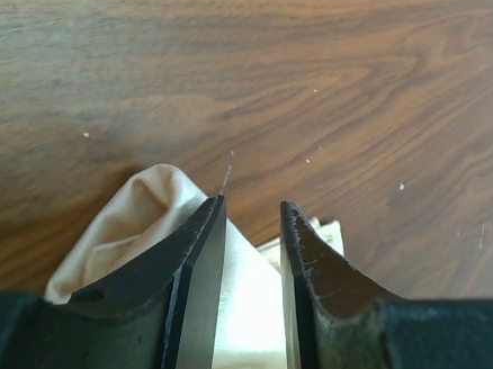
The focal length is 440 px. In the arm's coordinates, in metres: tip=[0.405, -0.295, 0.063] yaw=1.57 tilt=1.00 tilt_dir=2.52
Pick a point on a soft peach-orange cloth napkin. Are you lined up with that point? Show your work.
Soft peach-orange cloth napkin: pixel (160, 196)
Going straight down, the gripper lands at: (196, 193)
Error right in the picture ≈ -0.013 m
Error up in the picture ≈ 0.000 m
Picture right, in the arm's axes = (cos(yaw), sin(yaw)) = (cos(1.57), sin(1.57)) = (0.001, 1.000)
Picture up, in the arm's axes = (-sin(yaw), cos(yaw)) = (-1.000, 0.001)
Move = error right · picture right + error up · picture up = -0.013 · (0.001, 1.000) + 0.000 · (-1.000, 0.001) = (0.000, -0.013) m
Goal = tip + move = (0.405, -0.295) + (0.000, -0.013) = (0.405, -0.308) m
Distance to move = √(0.000² + (-0.013)²) = 0.013 m
Lined up (within 0.02 m)? 0.013 < 0.02, so yes
